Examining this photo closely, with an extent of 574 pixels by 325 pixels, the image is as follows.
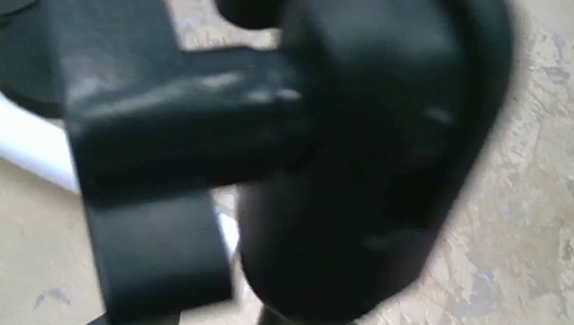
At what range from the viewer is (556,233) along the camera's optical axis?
0.398 meters

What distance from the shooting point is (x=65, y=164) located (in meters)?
0.331

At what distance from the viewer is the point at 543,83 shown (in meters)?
0.489

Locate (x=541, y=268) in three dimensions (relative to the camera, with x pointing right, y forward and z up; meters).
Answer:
(0.173, 0.378, -0.072)

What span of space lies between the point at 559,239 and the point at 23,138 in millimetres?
367

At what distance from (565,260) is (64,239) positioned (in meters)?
0.336

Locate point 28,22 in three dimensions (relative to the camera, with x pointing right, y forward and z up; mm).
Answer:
(-197, 416, 107)

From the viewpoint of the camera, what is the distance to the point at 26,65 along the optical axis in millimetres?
389

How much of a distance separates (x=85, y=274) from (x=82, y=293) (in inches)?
0.49

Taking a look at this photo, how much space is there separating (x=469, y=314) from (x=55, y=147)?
27.9cm

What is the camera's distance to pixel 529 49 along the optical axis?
0.514 metres

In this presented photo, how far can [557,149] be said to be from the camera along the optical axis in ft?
1.463

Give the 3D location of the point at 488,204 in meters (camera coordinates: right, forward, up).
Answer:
(0.145, 0.403, -0.031)

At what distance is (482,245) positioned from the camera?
382 millimetres

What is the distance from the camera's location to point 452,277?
1.192ft

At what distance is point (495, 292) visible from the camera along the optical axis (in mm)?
362
